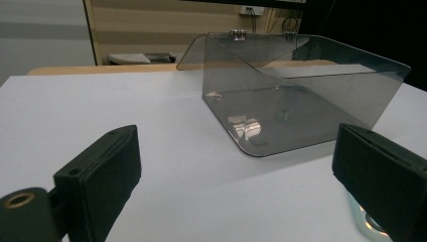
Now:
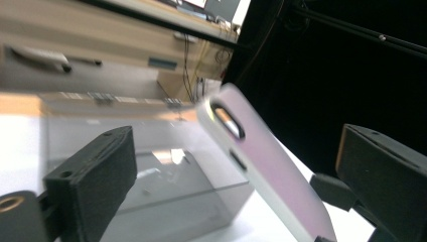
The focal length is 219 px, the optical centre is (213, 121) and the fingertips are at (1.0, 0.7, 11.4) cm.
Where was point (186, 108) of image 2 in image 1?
[301, 38]
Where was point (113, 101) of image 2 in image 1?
[246, 34]
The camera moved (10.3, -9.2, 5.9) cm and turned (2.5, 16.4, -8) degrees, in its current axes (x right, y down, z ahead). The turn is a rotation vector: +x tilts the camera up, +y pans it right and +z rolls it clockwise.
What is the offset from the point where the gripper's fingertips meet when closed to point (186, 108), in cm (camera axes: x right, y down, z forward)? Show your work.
In image 1: (301, 38)
Lens distortion: small
Without the rotation = (301, 38) rotated by (-2.5, -16.4, 8) degrees = (242, 62)
Parallax in x = 242 − 186 = 56 px
Pixels from centre = 242 − 213 = 29 px
Depth = (focal length × move right − pixels from centre × move ahead) ÷ parallax = (219 × 10.3 − 29 × 5.9) ÷ 56 = (2255.7 − 171.1) ÷ 56 = 2084.6 ÷ 56 = 37.2 cm
Right of the camera = (x − centre x) × depth ÷ focal length = (186 − 213) × 37.2 ÷ 219 = -4.6 cm
Down from the camera = (y − centre y) × depth ÷ focal length = (108 − 121) × 37.2 ÷ 219 = -2.2 cm
Offset = (right, down, depth) − fingertips = (-4.6, -2.2, 37.2) − (1.0, 0.7, 11.4) = (-5.6, -2.9, 25.8) cm
If I closed now, would that point be between the fingertips? no
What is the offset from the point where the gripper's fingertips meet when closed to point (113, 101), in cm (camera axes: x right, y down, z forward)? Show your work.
In image 1: (246, 34)
Lens distortion: small
Without the rotation = (246, 34) rotated by (-2.5, -16.4, 8) degrees = (194, 47)
Parallax in x = 194 − 113 = 81 px
Pixels from centre = 194 − 213 = -19 px
Depth = (focal length × move right − pixels from centre × move ahead) ÷ parallax = (219 × 10.3 − (-19) × 5.9) ÷ 81 = (2255.7 − (-112.1)) ÷ 81 = 2367.8 ÷ 81 = 29.2 cm
Right of the camera = (x − centre x) × depth ÷ focal length = (113 − 213) × 29.2 ÷ 219 = -13.3 cm
Down from the camera = (y − centre y) × depth ÷ focal length = (101 − 121) × 29.2 ÷ 219 = -2.7 cm
Offset = (right, down, depth) − fingertips = (-13.3, -2.7, 29.2) − (1.0, 0.7, 11.4) = (-14.3, -3.4, 17.8) cm
If I closed now, would that point be between the fingertips? no
